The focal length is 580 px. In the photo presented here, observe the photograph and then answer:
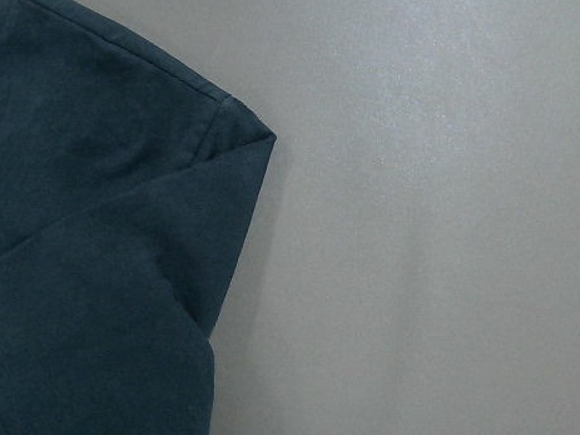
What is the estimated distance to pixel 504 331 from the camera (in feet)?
0.98

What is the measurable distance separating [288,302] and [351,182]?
0.236ft

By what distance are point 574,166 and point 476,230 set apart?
6.6cm

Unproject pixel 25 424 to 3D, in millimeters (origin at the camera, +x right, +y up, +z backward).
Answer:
(-128, -100, -286)

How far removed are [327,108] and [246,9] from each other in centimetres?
7.4

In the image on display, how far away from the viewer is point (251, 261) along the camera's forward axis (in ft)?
1.00

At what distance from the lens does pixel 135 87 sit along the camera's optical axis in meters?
0.31

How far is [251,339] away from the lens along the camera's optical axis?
0.30 metres

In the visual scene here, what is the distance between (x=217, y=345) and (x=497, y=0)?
0.25 metres

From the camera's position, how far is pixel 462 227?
30.6 centimetres

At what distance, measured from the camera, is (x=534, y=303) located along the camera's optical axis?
0.30 meters

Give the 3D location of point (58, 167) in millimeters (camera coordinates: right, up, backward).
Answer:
(-122, 27, -309)

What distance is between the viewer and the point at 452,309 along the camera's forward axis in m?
0.30

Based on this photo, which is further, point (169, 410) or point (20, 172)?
point (20, 172)

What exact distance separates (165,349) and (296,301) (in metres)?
0.07

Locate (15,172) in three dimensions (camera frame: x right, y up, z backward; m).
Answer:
(-0.144, 0.024, -0.309)

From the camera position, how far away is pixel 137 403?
11.18 inches

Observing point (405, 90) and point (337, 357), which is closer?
point (337, 357)

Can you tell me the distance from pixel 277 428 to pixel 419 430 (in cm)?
7.1

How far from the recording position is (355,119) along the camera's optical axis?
0.32 meters
